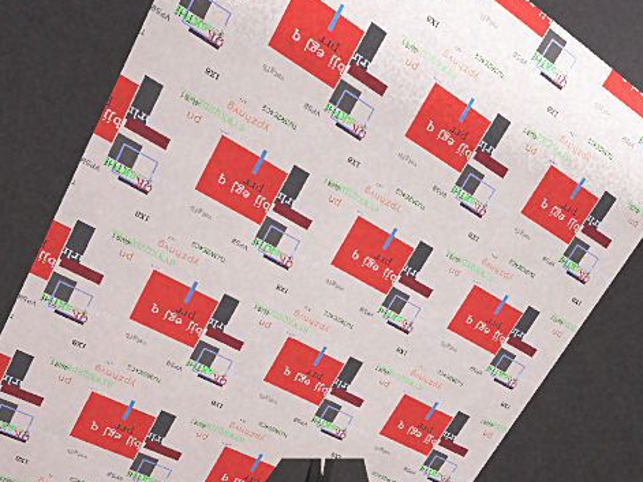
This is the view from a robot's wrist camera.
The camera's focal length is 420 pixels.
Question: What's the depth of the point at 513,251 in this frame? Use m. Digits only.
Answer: 0.172

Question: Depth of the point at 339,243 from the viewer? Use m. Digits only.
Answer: 0.173

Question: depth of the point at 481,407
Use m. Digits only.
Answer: 0.182

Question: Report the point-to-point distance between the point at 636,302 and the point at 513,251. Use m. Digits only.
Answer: 0.067

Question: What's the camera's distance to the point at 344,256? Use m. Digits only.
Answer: 0.173

